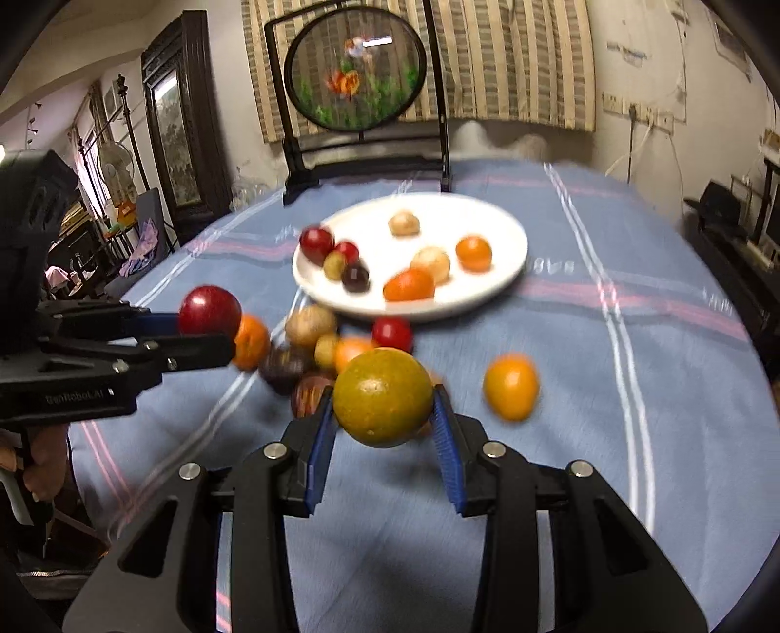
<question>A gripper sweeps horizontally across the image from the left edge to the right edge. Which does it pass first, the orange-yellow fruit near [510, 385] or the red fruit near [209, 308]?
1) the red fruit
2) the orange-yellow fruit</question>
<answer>1) the red fruit</answer>
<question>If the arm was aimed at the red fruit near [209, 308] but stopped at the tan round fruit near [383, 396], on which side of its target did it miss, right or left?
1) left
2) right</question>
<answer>2) right</answer>
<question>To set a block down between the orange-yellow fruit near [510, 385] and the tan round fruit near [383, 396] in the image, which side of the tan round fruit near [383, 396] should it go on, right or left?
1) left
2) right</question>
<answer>2) right</answer>
